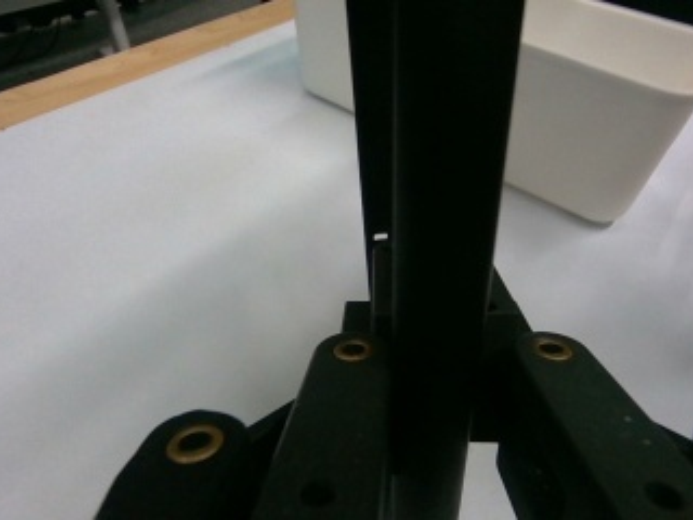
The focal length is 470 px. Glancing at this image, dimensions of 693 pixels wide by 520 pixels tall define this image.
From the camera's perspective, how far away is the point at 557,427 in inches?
2.25

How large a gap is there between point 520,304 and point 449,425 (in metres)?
0.188

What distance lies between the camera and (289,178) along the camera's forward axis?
1.032ft

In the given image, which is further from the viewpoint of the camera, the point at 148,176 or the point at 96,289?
the point at 148,176

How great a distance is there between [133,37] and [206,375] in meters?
2.062

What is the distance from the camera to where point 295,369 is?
21.9 centimetres

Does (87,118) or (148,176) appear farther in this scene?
(87,118)

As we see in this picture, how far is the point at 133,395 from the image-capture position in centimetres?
21.0

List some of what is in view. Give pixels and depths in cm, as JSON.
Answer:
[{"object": "case", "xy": [442, 131], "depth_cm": 5.4}, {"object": "bin", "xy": [616, 107], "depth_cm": 23.6}]

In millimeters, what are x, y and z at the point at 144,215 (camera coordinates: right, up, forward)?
(-119, 26, 288)

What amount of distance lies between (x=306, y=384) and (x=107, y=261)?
23.1 centimetres

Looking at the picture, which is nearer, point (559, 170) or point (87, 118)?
point (559, 170)

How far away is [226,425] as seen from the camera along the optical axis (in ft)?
0.206

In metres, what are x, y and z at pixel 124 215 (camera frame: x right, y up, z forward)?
(-0.130, 0.026, 0.288)

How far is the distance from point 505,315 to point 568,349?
0.58 inches

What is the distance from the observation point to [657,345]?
0.229 meters

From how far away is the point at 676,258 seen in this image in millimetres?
272

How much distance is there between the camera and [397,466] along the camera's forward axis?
0.259 feet
